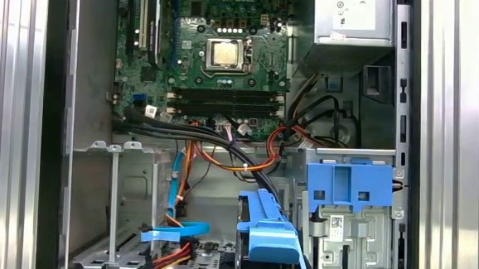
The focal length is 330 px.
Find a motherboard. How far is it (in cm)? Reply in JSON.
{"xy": [201, 44], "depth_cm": 46.4}
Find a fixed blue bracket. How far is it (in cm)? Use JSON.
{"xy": [358, 184], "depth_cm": 30.8}
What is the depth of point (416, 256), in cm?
30.5
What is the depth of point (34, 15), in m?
0.483
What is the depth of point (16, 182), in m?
0.472
